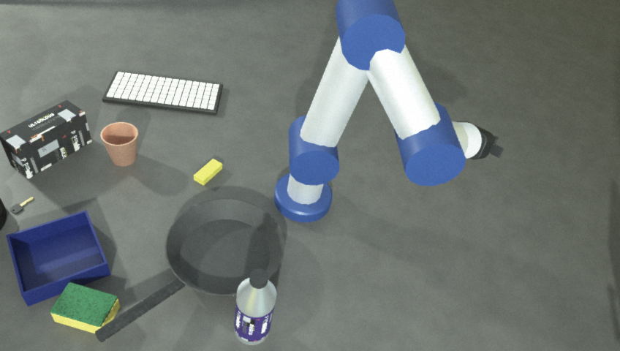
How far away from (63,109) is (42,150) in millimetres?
108

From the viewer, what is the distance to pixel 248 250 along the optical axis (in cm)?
100.3

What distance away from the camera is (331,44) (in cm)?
163.7

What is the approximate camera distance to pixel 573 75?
1.749m

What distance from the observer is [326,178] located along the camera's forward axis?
3.248 feet

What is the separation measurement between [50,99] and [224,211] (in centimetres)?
59.7

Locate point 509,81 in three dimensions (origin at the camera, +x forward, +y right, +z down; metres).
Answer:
(1.650, 0.698, -0.329)

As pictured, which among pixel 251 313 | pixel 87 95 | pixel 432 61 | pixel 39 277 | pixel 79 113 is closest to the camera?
pixel 251 313

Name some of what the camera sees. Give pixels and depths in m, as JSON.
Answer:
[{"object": "cup", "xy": [121, 137], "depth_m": 1.125}, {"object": "sponge", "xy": [85, 308], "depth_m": 0.828}, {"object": "bottle", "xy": [254, 308], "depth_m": 0.774}, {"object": "tray", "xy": [56, 257], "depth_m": 0.927}]

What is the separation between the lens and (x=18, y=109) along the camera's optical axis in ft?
3.912

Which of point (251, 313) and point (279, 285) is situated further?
point (279, 285)

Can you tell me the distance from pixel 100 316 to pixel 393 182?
740 millimetres

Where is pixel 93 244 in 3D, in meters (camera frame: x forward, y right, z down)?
(0.958, -0.441, 0.141)

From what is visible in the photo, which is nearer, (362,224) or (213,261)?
(213,261)

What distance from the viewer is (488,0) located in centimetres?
210.0

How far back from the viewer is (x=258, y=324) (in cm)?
81.0

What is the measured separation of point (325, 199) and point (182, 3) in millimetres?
1014

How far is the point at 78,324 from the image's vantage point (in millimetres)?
825
